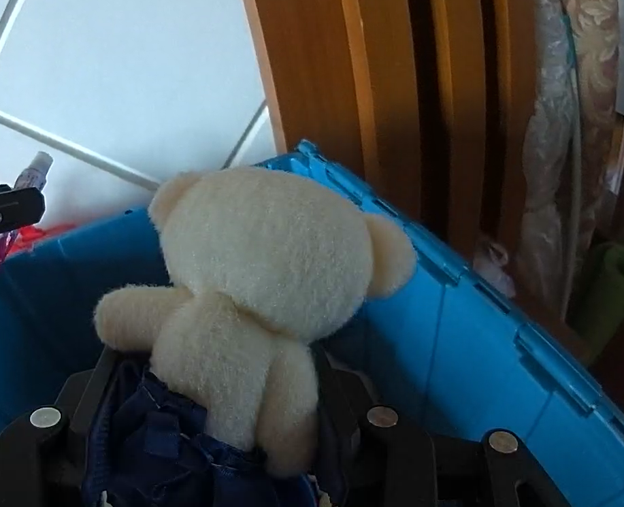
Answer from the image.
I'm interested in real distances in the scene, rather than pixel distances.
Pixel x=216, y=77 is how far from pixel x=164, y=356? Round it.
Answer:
59 cm
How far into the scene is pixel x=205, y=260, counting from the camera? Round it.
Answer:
9 cm
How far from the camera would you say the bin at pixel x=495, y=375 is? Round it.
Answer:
24 cm
